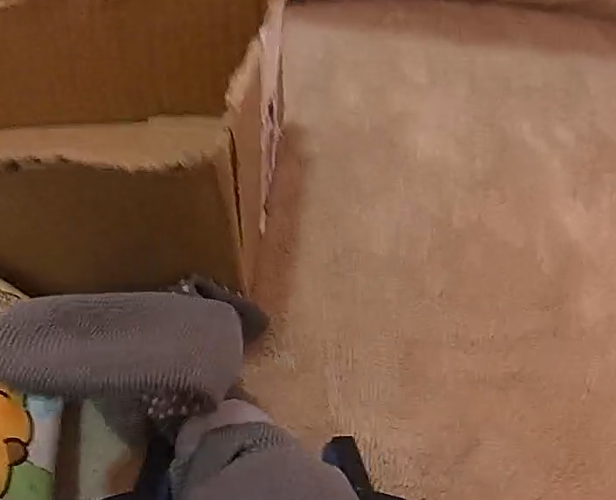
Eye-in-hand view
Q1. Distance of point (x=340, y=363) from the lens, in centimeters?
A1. approximately 15.0 cm

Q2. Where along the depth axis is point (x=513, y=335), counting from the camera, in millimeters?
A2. approximately 155 mm

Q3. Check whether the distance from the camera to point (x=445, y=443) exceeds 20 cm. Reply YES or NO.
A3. NO

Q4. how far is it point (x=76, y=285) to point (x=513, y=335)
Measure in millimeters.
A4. approximately 128 mm

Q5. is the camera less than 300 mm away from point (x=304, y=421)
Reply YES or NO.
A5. YES

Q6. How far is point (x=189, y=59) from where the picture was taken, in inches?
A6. approximately 8.3 in

